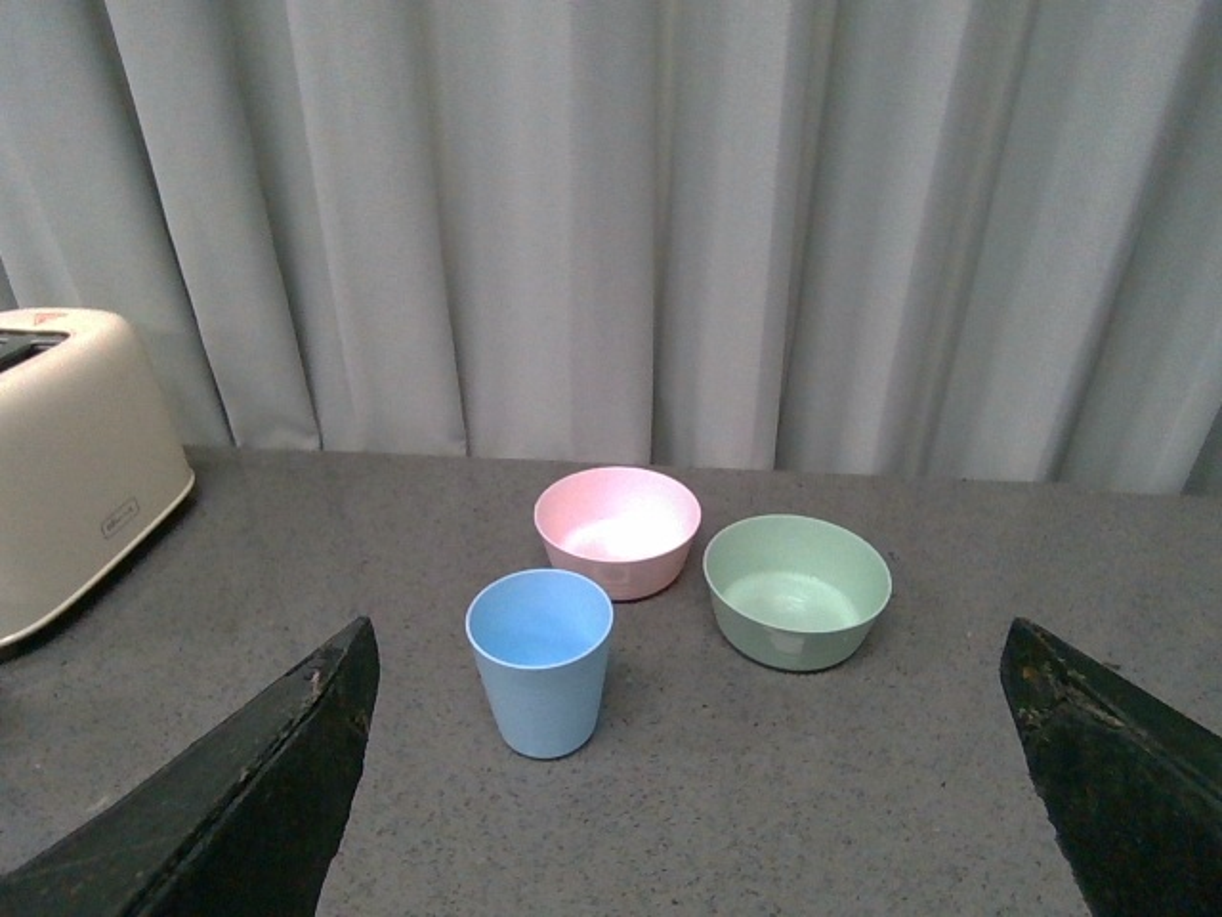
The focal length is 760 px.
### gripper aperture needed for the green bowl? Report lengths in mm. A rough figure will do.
116

